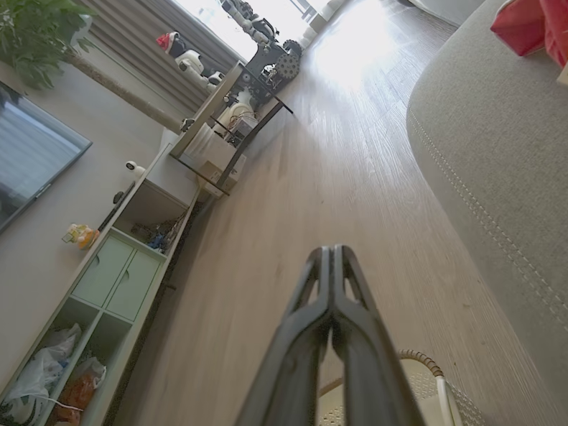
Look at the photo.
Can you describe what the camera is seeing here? This is a tilted view of a bright room with a wood-look floor, with gripper fingers reaching in from the bottom. A low unit with pale green doors and open shelves runs along the left, below a wall-mounted screen, and a grey upholstered piece of furniture is on the right. Robotic-looking equipment stands on and around a table near the window at the top.
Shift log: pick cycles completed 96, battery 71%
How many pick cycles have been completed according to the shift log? The log shows 96 pick cycles completed.
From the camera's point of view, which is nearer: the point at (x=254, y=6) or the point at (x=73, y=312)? The point at (x=73, y=312)
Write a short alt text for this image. Tilted gripper view of a living room
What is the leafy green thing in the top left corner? It is a plant with green leaves.
